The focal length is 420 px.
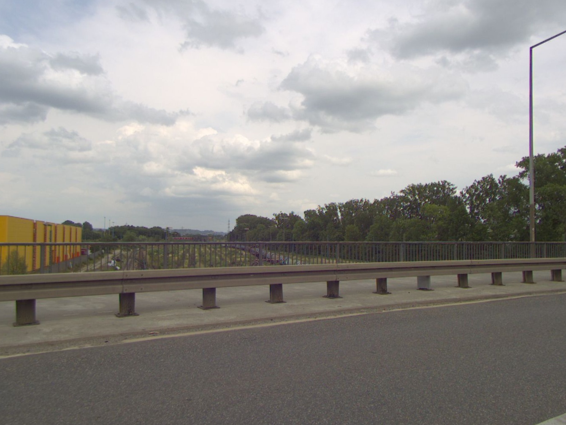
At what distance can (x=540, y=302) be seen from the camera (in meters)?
8.40

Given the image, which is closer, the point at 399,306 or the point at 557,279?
the point at 399,306

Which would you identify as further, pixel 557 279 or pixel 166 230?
pixel 166 230

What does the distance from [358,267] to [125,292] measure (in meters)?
4.49

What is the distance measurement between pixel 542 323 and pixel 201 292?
5.54 metres

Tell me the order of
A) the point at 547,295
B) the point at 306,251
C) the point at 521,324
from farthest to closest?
1. the point at 306,251
2. the point at 547,295
3. the point at 521,324

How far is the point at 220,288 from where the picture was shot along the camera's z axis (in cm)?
829

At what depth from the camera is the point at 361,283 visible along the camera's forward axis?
377 inches

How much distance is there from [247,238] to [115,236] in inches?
123

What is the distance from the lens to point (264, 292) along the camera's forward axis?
7.72 m

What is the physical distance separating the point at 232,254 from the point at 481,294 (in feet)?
18.2

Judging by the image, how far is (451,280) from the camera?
10.7 m

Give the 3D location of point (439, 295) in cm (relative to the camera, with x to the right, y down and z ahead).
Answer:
(309, 160, 855)

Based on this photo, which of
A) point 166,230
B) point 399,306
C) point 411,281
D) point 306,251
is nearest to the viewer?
point 399,306

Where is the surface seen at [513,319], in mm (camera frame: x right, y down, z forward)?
(3549, 1604, 6732)

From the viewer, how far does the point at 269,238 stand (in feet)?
34.7

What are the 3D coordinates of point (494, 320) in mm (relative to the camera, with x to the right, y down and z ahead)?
(3225, 1600, 6652)

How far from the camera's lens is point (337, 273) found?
7.83 meters

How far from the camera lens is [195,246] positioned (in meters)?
9.52

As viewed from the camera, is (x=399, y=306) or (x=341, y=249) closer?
(x=399, y=306)

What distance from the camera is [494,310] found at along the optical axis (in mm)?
7578

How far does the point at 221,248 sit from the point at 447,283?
5.33 meters

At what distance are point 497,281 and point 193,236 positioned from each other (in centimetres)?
757
